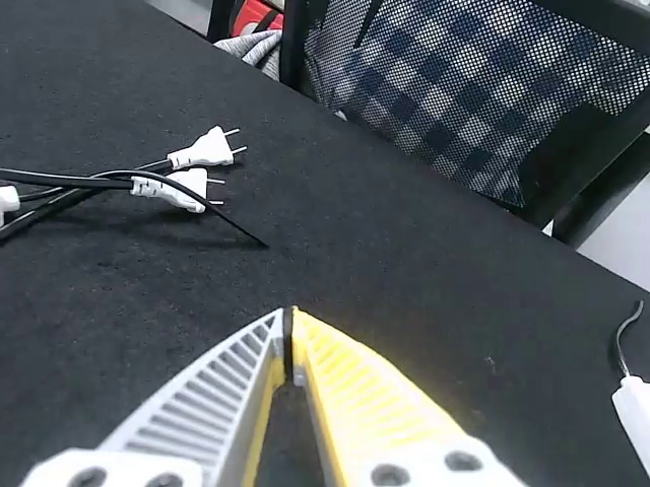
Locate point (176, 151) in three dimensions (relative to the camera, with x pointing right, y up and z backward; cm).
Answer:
(-8.7, 5.4, -28.9)

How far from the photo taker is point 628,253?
1584 mm

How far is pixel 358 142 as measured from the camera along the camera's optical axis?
15.38 inches

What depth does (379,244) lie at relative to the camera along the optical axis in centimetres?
29.2

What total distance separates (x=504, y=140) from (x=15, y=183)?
454 millimetres

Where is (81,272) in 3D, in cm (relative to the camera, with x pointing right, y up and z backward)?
(-10.0, -1.5, -19.8)

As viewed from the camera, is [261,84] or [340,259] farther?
[261,84]

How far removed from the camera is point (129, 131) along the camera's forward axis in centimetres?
28.8

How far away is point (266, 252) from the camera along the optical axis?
0.249 m

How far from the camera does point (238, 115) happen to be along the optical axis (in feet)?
1.154

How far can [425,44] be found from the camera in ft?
1.562

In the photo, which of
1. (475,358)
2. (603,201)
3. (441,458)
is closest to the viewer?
(441,458)

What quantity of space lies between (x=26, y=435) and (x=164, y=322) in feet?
0.204

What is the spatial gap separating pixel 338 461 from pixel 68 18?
16.16 inches

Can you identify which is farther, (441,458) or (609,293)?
(609,293)

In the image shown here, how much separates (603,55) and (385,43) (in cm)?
20.7

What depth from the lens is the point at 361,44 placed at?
0.516m

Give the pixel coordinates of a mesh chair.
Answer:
(458, 102)
